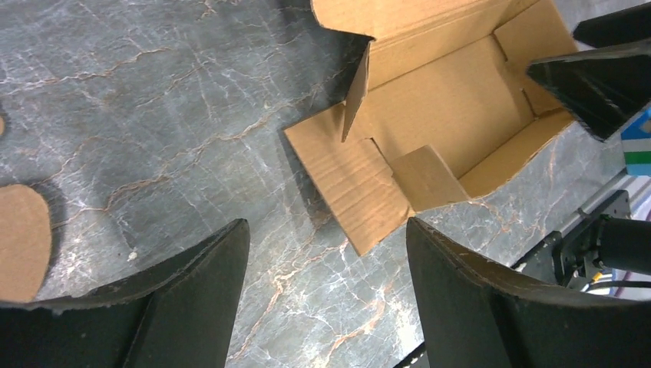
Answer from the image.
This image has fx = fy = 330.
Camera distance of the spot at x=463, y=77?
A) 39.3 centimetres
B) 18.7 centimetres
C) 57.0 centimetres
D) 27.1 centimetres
D
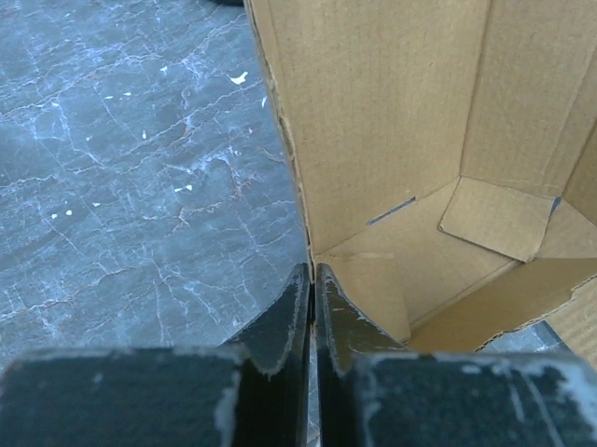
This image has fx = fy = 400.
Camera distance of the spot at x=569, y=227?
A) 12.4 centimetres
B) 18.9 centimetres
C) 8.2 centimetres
B
